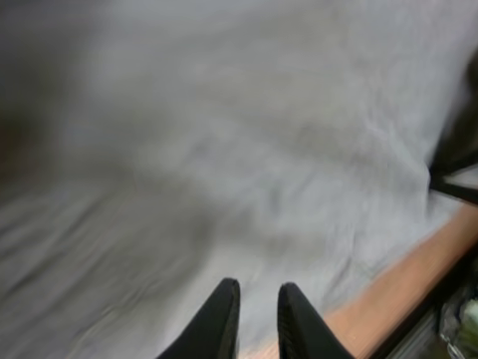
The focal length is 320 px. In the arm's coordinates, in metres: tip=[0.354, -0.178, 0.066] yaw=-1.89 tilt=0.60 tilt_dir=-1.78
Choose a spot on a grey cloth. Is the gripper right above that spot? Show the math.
Grey cloth: pixel (190, 140)
Spot straight below the gripper: (167, 197)
Offset right in the image: about 0.014 m
Offset up in the image: about 0.026 m
Image right, in the arm's axes = (cos(yaw), sin(yaw)) = (cos(-1.89), sin(-1.89)) = (-0.314, -0.949)
Image up, in the arm's axes = (-sin(yaw), cos(yaw)) = (0.949, -0.314)
Move = offset right * image right + offset up * image up = 0.014 * (-0.314, -0.949) + 0.026 * (0.949, -0.314) = (0.020, -0.021) m
Target = tip + move = (0.354, -0.178) + (0.020, -0.021) = (0.374, -0.199) m
Length of the move = sqrt(0.020^2 + (-0.021)^2) = 0.029 m
Lined up (within 0.02 m)? 0.029 >= 0.02, so no
